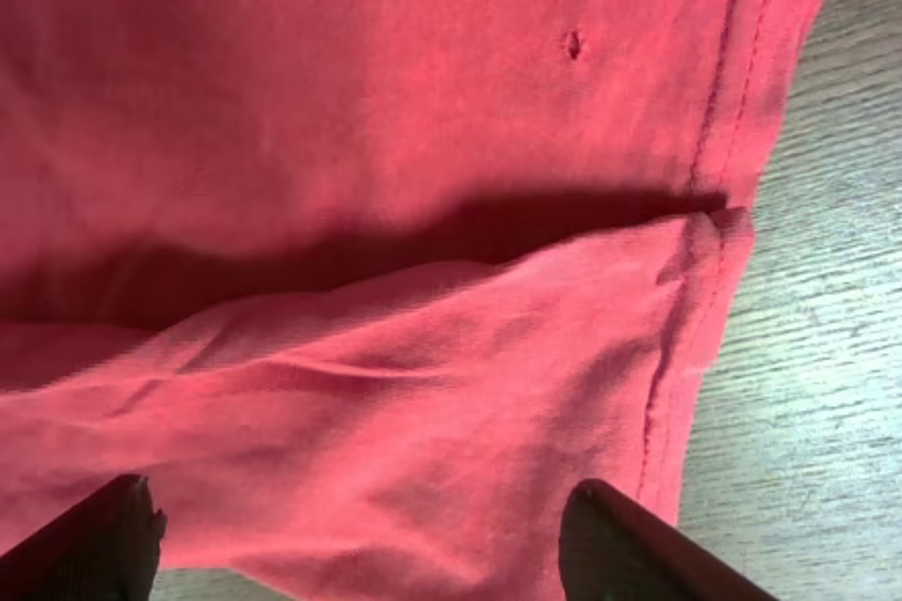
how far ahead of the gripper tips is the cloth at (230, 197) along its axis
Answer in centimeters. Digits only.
8.2
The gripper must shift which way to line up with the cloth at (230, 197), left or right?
left
